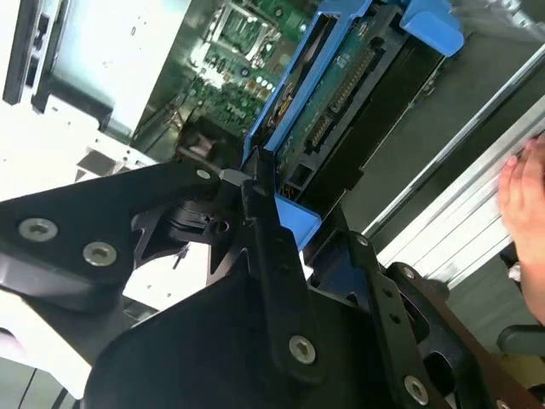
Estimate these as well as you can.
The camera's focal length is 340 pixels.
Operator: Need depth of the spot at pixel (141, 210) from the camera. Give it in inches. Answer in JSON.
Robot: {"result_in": 3.3}
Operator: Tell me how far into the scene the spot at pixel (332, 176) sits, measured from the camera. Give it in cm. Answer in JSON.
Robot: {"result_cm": 12.8}
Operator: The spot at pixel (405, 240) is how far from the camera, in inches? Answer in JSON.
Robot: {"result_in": 21.6}
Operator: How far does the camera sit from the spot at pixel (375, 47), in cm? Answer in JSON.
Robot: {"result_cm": 10.8}
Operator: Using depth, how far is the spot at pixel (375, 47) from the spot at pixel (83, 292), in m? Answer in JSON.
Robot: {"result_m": 0.106}
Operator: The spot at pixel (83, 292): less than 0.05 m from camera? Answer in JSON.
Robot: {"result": false}
